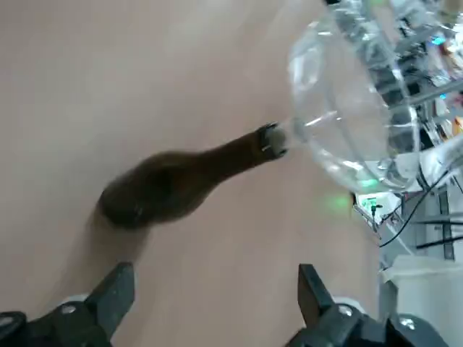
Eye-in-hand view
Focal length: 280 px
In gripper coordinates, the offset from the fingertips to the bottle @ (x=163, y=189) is 7.0 centimetres to the left, 1.8 centimetres up and 15.0 centimetres forward.
